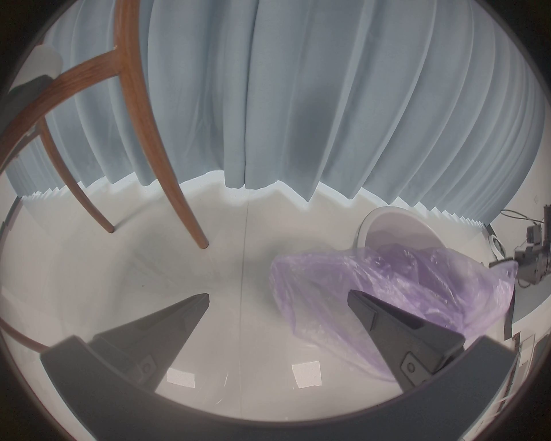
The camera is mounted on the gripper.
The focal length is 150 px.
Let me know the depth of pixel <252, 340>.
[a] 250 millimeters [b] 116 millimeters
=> a
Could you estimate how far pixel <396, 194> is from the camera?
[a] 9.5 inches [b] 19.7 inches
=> b
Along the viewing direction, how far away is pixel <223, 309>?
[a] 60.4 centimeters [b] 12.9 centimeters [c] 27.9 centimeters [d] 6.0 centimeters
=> c
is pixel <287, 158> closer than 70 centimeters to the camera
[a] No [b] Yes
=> b
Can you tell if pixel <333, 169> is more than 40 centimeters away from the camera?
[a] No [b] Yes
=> b
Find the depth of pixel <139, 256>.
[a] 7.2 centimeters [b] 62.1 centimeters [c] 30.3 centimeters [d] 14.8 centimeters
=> c
